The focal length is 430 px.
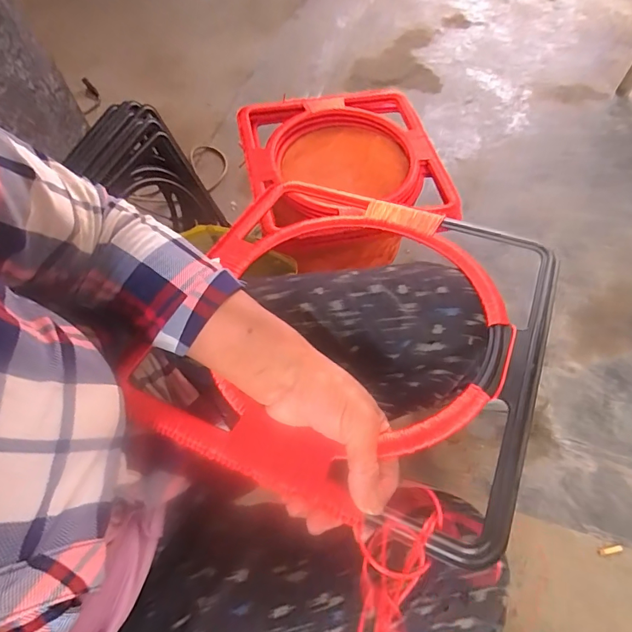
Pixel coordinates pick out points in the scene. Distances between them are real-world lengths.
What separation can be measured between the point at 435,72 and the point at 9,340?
5.008 feet

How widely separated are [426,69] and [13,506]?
1561 mm

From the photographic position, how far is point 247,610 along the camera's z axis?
0.308 m

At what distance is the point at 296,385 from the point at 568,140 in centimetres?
127.4

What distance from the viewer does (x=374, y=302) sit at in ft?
1.310

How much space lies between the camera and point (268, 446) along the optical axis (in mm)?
327

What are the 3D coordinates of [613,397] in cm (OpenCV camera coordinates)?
(58.8, 16.1, 84.8)

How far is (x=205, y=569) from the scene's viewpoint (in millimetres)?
322

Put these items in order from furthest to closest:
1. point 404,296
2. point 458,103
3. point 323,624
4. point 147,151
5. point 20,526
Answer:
point 458,103 > point 147,151 > point 404,296 > point 323,624 > point 20,526

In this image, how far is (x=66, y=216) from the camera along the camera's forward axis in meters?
0.295

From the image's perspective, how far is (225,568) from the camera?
323 millimetres

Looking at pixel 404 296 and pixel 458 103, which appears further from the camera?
pixel 458 103

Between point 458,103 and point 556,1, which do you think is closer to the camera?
point 458,103

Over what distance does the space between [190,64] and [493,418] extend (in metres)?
1.449

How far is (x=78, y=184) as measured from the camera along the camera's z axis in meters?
0.328

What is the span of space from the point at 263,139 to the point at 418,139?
0.304m

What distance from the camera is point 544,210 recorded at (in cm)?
107.6

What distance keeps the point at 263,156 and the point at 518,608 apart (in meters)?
0.813

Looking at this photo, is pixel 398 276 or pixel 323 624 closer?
pixel 323 624

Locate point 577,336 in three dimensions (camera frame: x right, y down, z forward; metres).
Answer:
(0.552, 0.043, 0.904)

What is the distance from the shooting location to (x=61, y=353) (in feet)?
0.864

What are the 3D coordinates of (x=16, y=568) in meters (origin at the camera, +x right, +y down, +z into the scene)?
(-0.154, 0.130, 0.221)

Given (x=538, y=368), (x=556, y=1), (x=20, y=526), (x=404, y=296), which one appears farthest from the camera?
(x=556, y=1)
